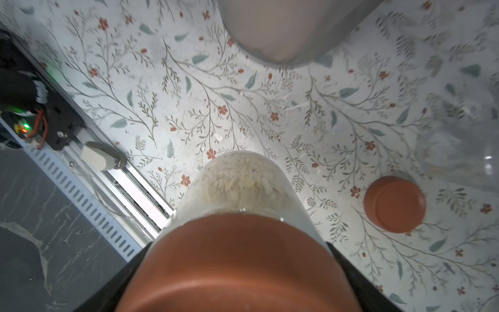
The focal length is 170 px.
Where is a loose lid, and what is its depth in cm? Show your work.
Pixel: (394, 203)
Edges: (386, 230), (403, 178)
Size in the image = √((403 − 386)² + (230 − 178)²) = 55 px
Actual size ≈ 8.1 cm
Depth = focal length × actual size ÷ size in the image = 170 × 8.1 ÷ 55 = 25.0 cm
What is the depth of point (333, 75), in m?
0.286
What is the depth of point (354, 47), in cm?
28.2
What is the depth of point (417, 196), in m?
0.273
